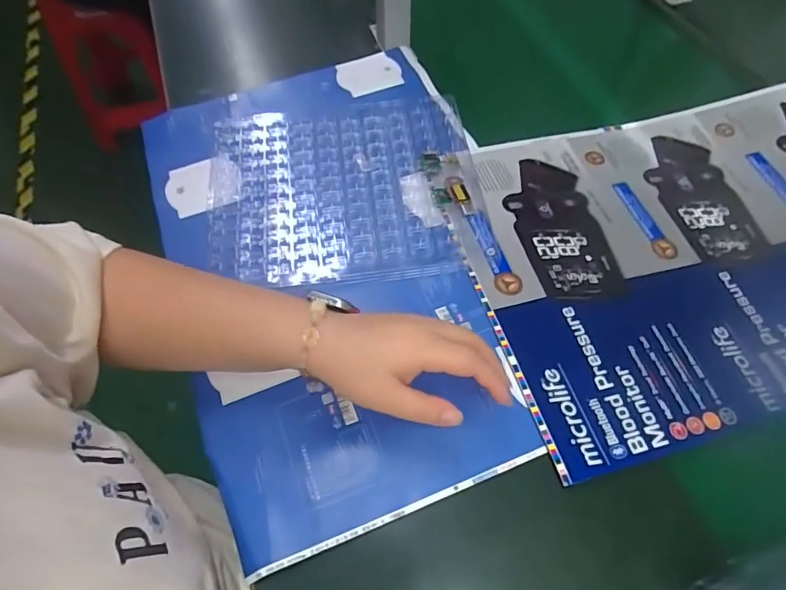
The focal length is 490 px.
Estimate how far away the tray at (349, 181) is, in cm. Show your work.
Edges: (215, 145), (461, 145)
Physical size ≈ 26.8 cm
Apparent size = 461 - 215 = 246 px
Depth = focal length · physical size / apparent size = 490 · 26.8 / 246 = 53.4 cm
